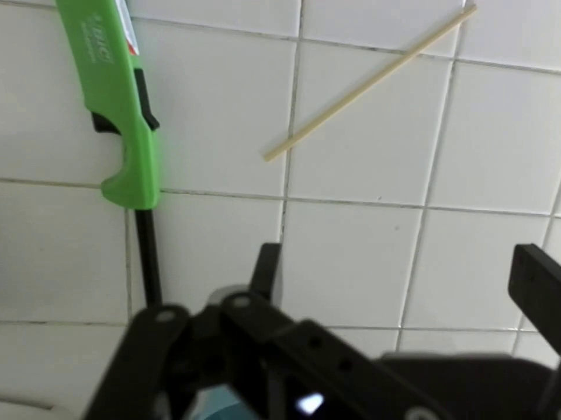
measured depth of the green lighter seen at column 134, row 128 - 26.9 cm
depth of the thin pale stick seen at column 369, row 84 - 29.5 cm
point column 421, row 391 depth (from camera) - 7.7 cm
point column 478, row 98 distance from viewpoint - 30.2 cm
nearer to lens (point column 283, row 64 / point column 340, row 319) - point column 283, row 64
nearest pick (point column 360, row 230, point column 195, row 62) - point column 195, row 62
estimated 3D distance, point column 7, row 335 to the thin pale stick seen at column 369, row 84 - 32.5 cm
